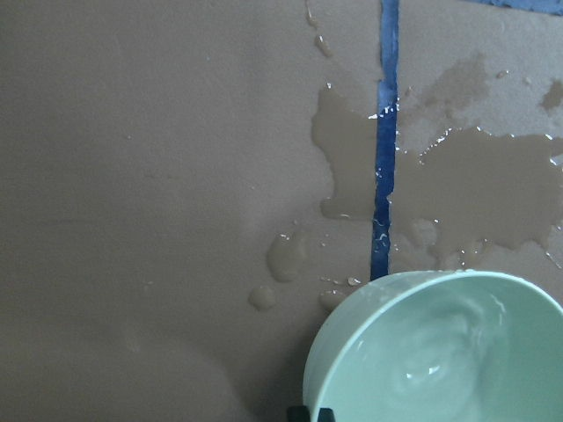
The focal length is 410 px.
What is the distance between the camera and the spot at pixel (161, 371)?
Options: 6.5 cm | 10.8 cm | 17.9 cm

17.9 cm

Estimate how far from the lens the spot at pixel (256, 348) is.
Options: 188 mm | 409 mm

188 mm

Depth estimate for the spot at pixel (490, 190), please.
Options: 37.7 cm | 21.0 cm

21.0 cm

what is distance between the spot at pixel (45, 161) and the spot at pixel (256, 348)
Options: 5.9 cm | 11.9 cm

11.9 cm

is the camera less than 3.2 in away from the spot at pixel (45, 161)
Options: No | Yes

No

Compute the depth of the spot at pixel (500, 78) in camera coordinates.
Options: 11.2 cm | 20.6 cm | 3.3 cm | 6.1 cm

20.6 cm

